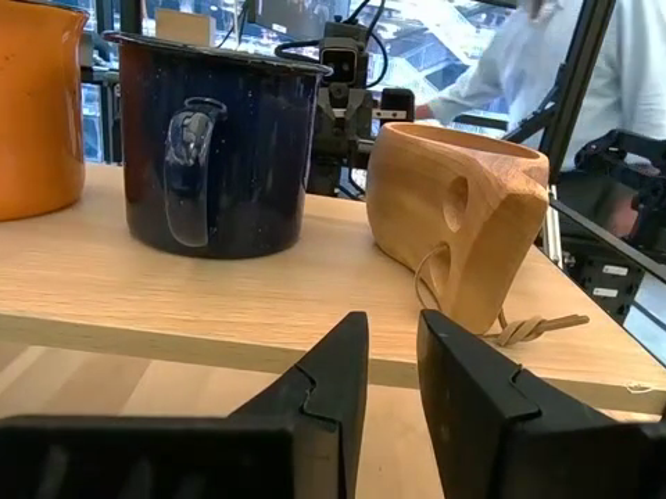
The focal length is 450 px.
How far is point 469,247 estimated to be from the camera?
16.7 cm

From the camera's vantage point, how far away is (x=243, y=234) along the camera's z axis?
0.212 meters

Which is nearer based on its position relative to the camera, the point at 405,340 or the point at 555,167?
the point at 405,340

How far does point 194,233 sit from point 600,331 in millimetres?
180

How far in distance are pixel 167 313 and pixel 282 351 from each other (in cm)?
4.5

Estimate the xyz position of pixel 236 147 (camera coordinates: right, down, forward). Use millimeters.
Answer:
(-40, -43, 191)

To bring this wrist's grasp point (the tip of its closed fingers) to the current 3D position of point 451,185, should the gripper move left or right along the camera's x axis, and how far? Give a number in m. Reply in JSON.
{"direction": "right", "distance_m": 0.034}

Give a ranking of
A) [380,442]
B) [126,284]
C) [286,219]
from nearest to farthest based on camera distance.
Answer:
[126,284] < [286,219] < [380,442]

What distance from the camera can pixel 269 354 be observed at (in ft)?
0.510

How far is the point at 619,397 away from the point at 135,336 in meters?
0.176

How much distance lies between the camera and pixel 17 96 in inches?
7.92

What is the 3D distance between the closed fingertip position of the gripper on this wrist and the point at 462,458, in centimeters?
3.9

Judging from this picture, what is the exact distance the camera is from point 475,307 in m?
0.176

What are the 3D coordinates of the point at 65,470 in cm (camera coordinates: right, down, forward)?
(-2.1, 1.7, 3.6)

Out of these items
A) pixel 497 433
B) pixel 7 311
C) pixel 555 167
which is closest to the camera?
pixel 497 433

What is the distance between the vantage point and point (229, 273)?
20.1 centimetres

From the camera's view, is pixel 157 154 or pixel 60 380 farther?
pixel 60 380

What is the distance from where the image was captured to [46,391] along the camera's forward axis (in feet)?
1.014

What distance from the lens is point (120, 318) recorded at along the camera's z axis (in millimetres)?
158

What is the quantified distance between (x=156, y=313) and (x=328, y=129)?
1.413 feet

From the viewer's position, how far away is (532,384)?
0.215 ft

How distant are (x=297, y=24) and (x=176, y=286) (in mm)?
1037

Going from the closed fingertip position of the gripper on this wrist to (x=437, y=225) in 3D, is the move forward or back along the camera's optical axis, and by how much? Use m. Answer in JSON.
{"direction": "forward", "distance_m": 0.085}

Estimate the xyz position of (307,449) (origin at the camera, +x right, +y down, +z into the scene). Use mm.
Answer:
(-2, 16, 37)

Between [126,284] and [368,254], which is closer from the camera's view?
[126,284]

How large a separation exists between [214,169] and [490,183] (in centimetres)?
11.2

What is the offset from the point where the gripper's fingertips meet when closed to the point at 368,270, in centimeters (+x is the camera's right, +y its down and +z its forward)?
(0.2, -1.0, 11.4)
